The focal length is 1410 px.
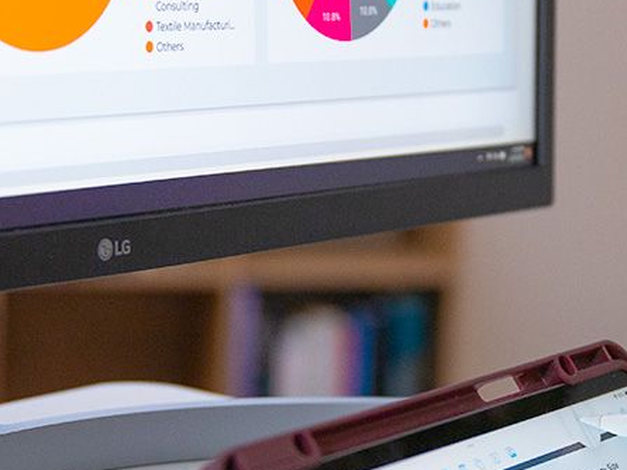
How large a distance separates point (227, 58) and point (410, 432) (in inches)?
7.4

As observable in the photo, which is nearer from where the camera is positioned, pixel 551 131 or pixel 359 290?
pixel 551 131

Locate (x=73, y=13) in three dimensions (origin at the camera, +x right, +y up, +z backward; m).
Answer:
(-0.08, 0.08, -0.53)

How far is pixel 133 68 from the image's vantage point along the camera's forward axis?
0.55 m

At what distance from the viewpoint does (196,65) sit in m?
0.57

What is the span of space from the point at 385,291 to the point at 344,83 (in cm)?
164

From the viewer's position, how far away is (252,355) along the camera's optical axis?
2.20 m

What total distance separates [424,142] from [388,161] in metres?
0.03

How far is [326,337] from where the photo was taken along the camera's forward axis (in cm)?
220

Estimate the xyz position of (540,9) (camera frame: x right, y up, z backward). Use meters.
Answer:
(0.12, 0.12, -0.73)

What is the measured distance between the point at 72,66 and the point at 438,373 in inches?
70.9

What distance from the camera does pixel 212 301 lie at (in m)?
2.23

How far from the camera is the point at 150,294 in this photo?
2.24m

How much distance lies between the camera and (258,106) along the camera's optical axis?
0.60 metres

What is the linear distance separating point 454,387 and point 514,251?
185 centimetres

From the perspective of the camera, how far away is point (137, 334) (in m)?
2.27

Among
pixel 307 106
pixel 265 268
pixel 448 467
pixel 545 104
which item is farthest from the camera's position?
pixel 265 268

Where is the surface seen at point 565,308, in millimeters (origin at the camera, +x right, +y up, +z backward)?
(432, -126, -2396)

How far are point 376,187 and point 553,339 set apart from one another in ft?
5.94

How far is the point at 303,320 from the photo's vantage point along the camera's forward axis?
219cm

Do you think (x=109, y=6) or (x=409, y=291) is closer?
(x=109, y=6)

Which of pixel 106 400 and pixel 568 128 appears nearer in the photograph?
pixel 106 400

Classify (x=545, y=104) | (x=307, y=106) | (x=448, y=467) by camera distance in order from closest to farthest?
(x=448, y=467) < (x=307, y=106) < (x=545, y=104)
